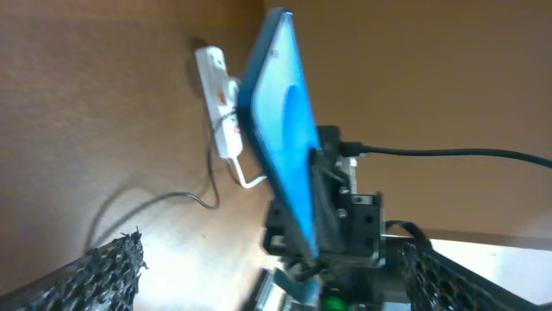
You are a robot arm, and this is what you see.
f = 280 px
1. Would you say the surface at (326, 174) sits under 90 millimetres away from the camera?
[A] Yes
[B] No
[B] No
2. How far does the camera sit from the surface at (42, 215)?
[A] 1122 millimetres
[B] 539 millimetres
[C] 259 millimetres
[C] 259 millimetres
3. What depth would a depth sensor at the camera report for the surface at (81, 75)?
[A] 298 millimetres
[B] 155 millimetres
[A] 298 millimetres
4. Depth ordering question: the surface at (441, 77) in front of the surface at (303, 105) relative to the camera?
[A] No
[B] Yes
[A] No
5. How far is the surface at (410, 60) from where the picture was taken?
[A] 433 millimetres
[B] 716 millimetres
[B] 716 millimetres
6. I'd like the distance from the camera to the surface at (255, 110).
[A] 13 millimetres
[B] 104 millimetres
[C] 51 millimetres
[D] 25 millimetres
[B] 104 millimetres
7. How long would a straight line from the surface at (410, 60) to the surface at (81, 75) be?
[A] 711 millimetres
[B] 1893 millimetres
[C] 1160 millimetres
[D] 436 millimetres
[A] 711 millimetres
